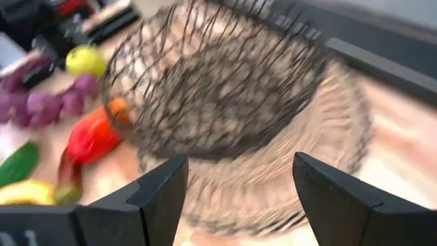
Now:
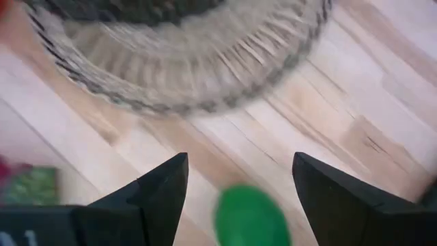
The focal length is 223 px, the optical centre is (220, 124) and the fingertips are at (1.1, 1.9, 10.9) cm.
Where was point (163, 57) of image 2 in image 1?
[220, 181]
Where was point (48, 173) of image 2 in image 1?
out of view
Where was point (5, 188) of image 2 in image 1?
out of view
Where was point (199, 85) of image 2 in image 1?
[247, 205]
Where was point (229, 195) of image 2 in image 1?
out of view
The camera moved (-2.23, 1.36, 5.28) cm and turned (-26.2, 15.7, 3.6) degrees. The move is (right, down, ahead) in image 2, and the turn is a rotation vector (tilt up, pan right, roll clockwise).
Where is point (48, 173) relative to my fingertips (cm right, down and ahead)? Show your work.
Same point in image 1: out of view, so can't triangulate
Depth by eye ≈ 22.7 cm
Right of the camera ≈ -17.7 cm
Down from the camera ≈ 5.1 cm
Offset = (right, down, depth) − fingertips = (-17.7, 5.1, 22.7) − (1.1, 1.9, 10.9) = (-18.8, 3.2, 11.8) cm
Would the fingertips close on that exact spot? no
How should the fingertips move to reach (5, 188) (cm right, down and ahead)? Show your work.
Same point in image 1: out of view, so can't triangulate
Depth by eye ≈ 20.4 cm
Right of the camera ≈ -19.9 cm
Down from the camera ≈ 6.0 cm
Offset = (right, down, depth) − fingertips = (-19.9, 6.0, 20.4) − (1.1, 1.9, 10.9) = (-21.0, 4.1, 9.5) cm
Would the fingertips close on that exact spot? no
